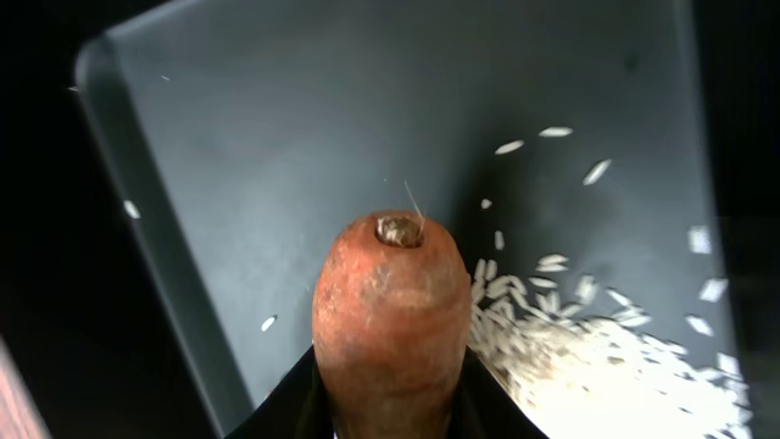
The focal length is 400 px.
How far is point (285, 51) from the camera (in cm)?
10.9
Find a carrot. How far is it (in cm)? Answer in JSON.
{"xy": [391, 306], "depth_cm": 6.7}
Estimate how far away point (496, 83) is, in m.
0.10
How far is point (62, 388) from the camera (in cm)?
11.3
